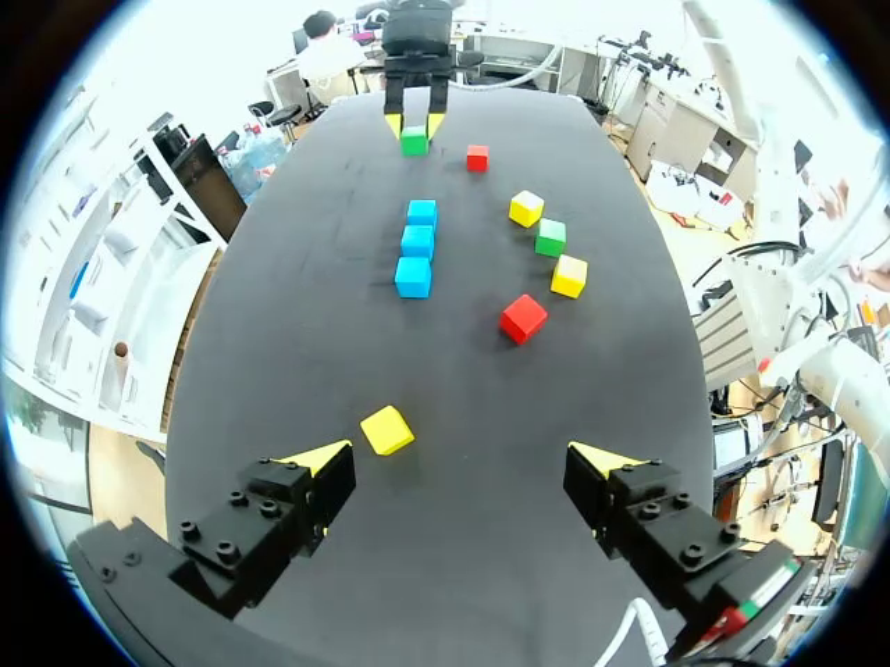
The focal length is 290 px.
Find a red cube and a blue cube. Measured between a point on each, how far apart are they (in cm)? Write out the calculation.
Red cube: at (523, 318), depth ≈ 25.8 cm
Blue cube: at (412, 271), depth ≈ 28.0 cm
Difference across the image ≈ 11.4 cm
Depth difference = 28.0 - 25.8 = 2.2 cm
Straight-line distance = sqrt(difference across the image^2 + depth difference^2) = sqrt(11.4^2 + 2.2^2) = 11.6 cm
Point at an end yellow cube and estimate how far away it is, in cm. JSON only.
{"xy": [526, 207], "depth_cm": 31.4}
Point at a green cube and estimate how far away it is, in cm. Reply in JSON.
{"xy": [551, 232], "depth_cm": 29.8}
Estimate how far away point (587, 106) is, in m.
1.62
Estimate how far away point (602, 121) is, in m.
1.71
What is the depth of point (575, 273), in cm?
27.5
